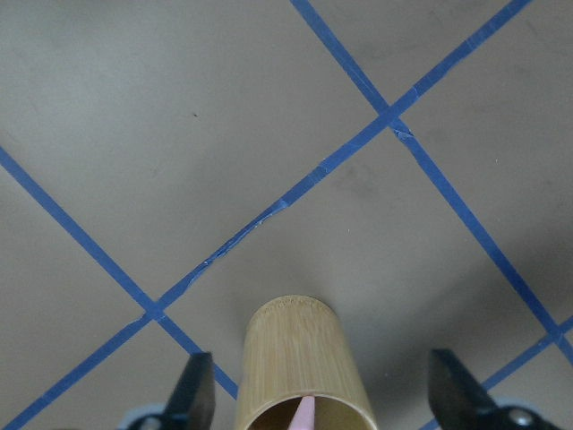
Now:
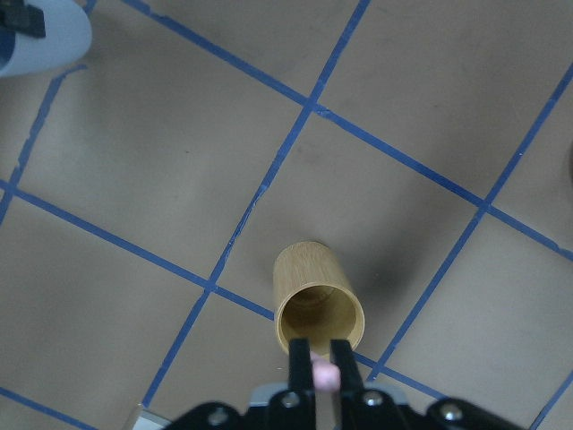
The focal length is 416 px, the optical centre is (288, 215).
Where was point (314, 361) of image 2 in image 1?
on the gripper
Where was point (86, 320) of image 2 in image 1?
out of view
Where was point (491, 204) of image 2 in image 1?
[564, 335]
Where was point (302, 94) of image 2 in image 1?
[384, 98]
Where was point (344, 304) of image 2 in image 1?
[341, 416]
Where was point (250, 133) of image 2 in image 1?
[293, 122]
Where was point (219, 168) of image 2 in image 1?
[231, 155]
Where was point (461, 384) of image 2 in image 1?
out of view
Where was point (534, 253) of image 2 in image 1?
out of view
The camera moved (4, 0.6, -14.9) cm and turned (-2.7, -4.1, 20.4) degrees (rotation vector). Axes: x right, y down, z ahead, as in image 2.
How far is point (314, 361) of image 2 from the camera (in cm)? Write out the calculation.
In image 1: it moves with the camera, so can't triangulate
Depth by eye ≈ 14.3 cm
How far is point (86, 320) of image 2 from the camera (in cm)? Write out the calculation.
In image 1: out of view, so can't triangulate
Depth by eye ≈ 49.6 cm
